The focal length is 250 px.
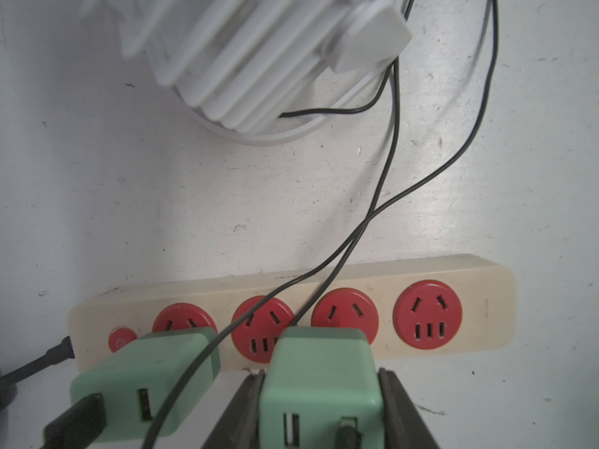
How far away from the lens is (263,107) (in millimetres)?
82

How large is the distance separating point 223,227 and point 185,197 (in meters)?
0.029

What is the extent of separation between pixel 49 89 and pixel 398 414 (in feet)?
0.752

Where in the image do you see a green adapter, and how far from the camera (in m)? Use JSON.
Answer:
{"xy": [135, 373], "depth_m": 0.091}

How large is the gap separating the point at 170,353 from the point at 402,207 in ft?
0.476

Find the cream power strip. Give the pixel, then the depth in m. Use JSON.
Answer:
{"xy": [481, 311], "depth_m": 0.141}

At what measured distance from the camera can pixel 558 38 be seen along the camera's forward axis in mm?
151

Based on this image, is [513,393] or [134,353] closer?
[134,353]

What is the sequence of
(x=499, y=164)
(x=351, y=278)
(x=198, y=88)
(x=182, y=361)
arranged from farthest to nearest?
(x=499, y=164) → (x=351, y=278) → (x=182, y=361) → (x=198, y=88)

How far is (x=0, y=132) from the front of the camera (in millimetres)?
150

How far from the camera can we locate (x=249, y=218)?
0.158 m

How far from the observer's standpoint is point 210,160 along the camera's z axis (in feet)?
0.506

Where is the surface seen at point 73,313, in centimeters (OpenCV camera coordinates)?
(-12.5, 4.6, 13.4)

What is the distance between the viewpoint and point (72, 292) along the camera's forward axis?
16.2 centimetres

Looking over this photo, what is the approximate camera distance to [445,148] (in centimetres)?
15.6

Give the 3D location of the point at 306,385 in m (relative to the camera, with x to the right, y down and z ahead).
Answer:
(0.002, 0.048, 0.079)

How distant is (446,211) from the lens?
16.1 cm

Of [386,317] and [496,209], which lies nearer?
[386,317]

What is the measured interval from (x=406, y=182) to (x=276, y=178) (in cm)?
7.9
